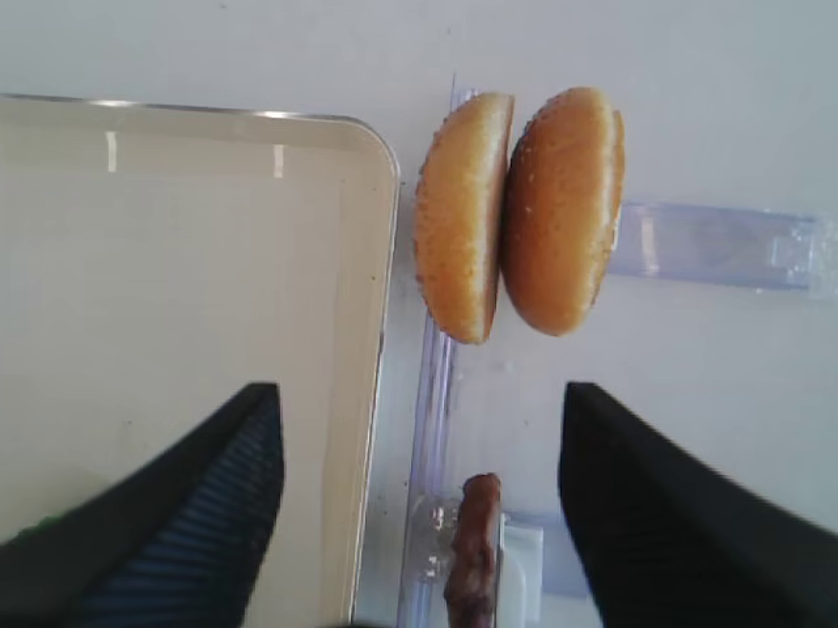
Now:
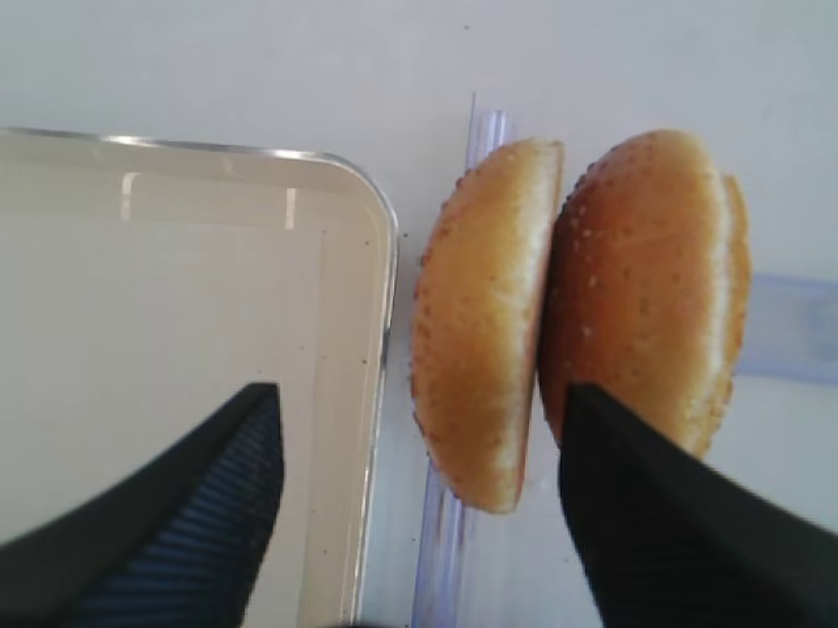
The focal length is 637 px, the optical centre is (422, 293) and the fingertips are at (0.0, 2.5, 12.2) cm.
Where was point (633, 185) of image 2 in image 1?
[556, 117]
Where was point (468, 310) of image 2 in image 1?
[451, 187]
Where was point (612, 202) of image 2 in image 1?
[543, 129]
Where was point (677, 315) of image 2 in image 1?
[580, 190]
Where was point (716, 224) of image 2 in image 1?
[605, 135]
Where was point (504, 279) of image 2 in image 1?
[474, 166]
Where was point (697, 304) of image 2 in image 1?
[592, 181]
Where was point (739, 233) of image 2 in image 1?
[619, 140]
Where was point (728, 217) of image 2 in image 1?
[613, 132]
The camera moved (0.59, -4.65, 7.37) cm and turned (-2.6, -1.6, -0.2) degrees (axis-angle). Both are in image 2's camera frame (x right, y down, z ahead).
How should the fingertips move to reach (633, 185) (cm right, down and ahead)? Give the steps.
Match in image 1: (556, 117)
Lens distortion: small
With the camera's turn undone = (556, 117) rotated by (2.6, 1.6, 0.2) degrees = (577, 85)
Parallax in y = 85 - 185 = -100 px
Pixels from centre = 85 - 293 = -208 px
Depth = (focal length · move down - pixels from centre · move ahead) / parallax = (637 · (-4.65) - (-208) · 7.37) / (-100) = (-2962.05 - (-1532.96)) / (-100) = -1429.09 / (-100) = 14.3 cm
Right of the camera = (x - centre x) · depth / focal length = (633 - 422) · 14.3 / 637 = 4.7 cm
Down from the camera = (y - centre y) · depth / focal length = (185 - 293) · 14.3 / 637 = -2.4 cm
From the fingertips = (right, down, depth) - fingertips = (4.7, -2.4, 14.3) - (0.0, 2.5, 12.2) = (4.7, -4.9, 2.1) cm
Would the fingertips close on that exact spot? no
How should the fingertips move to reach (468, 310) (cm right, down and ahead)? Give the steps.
Match in image 1: (451, 187)
Lens distortion: small
With the camera's turn undone = (451, 187) rotated by (2.6, 1.6, 0.2) degrees = (470, 157)
Parallax in y = 157 - 310 = -153 px
Pixels from centre = 157 - 293 = -136 px
Depth = (focal length · move down - pixels from centre · move ahead) / parallax = (637 · (-4.65) - (-136) · 7.37) / (-153) = (-2962.05 - (-1002.32)) / (-153) = -1959.73 / (-153) = 12.8 cm
Right of the camera = (x - centre x) · depth / focal length = (468 - 422) · 12.8 / 637 = 0.9 cm
Down from the camera = (y - centre y) · depth / focal length = (310 - 293) · 12.8 / 637 = 0.3 cm
From the fingertips = (right, down, depth) - fingertips = (0.9, 0.3, 12.8) - (0.0, 2.5, 12.2) = (0.9, -2.2, 0.6) cm
Would the fingertips close on that exact spot? no
